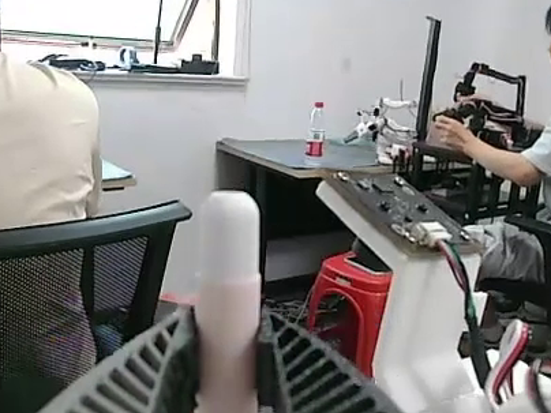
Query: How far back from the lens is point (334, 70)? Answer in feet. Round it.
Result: 9 ft
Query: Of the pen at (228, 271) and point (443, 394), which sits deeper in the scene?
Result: point (443, 394)
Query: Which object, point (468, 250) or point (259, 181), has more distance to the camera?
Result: point (259, 181)
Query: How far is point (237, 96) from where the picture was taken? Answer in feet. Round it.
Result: 8 ft
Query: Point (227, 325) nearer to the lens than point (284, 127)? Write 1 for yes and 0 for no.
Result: 1
